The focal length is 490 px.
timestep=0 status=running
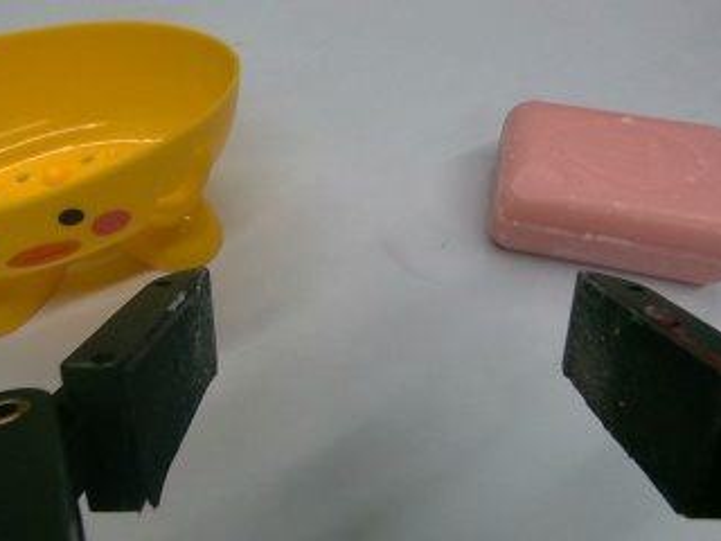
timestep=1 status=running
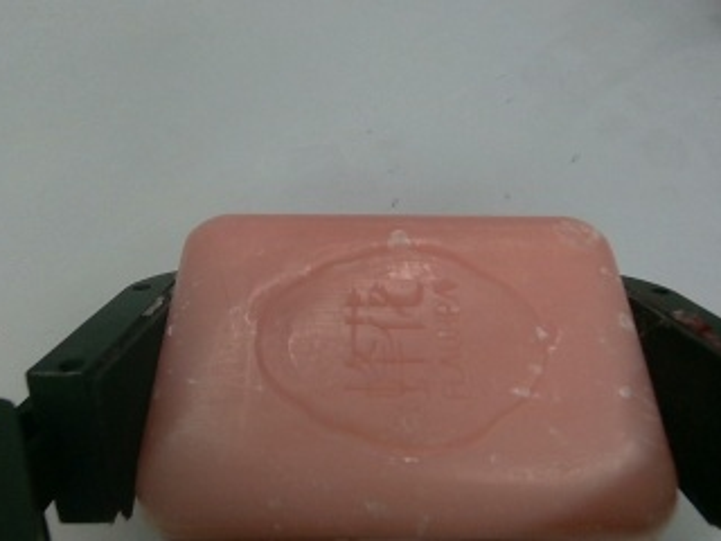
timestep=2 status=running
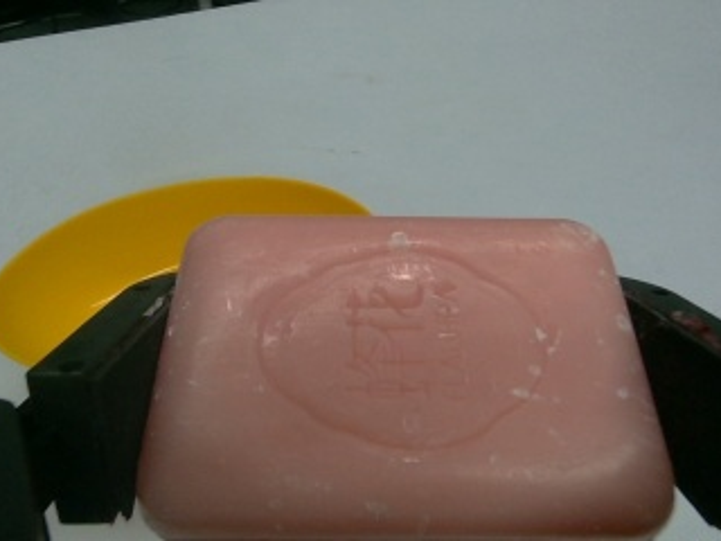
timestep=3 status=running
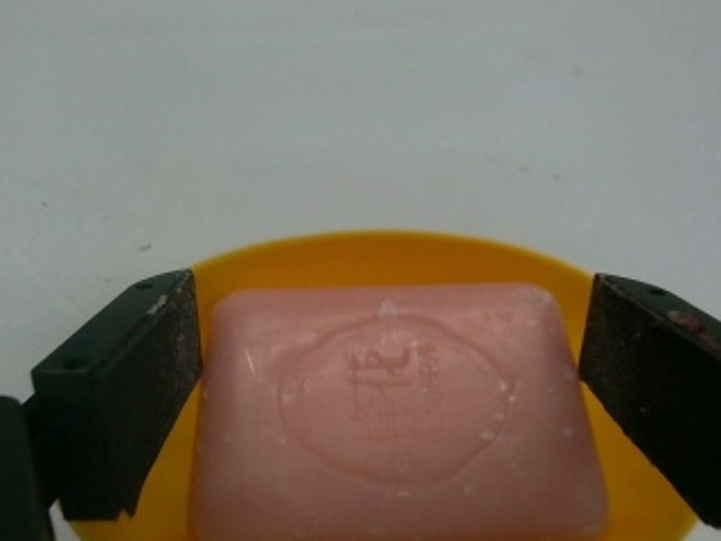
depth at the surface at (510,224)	18.2 cm
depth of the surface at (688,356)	7.3 cm
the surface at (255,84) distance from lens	20.9 cm
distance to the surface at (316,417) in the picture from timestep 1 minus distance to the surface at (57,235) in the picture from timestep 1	-5.3 cm
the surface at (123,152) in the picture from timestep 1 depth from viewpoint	13.3 cm
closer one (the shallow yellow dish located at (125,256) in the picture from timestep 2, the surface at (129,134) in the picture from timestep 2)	the shallow yellow dish located at (125,256) in the picture from timestep 2
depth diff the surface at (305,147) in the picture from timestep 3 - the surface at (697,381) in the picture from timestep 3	12.2 cm
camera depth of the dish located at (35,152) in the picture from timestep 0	15.5 cm
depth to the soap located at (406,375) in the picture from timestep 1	6.9 cm
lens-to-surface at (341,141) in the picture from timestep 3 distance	19.6 cm
